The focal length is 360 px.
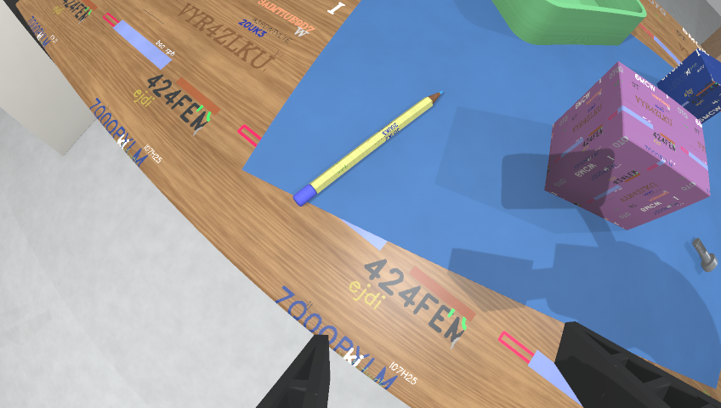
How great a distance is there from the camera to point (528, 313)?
23.1 cm

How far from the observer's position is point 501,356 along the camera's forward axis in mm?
221

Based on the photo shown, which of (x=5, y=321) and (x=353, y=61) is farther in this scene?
(x=5, y=321)

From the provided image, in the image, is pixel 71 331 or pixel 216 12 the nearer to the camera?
pixel 216 12

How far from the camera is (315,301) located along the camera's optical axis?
0.223 meters

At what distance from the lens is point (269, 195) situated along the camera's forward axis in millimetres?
241

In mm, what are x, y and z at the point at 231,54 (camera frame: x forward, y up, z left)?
(275, 126, 108)

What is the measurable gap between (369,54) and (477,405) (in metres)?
0.280

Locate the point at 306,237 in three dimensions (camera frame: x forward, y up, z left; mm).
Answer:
(235, -22, 35)

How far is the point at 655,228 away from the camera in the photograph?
0.263 m

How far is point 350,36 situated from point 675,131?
0.267 metres

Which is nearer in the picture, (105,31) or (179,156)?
(179,156)

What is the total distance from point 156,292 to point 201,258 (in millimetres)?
198

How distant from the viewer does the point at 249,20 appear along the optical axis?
288 millimetres

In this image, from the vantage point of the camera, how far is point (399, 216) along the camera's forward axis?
0.244 m

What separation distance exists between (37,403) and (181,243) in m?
0.924

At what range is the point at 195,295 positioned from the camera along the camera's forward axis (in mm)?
1039
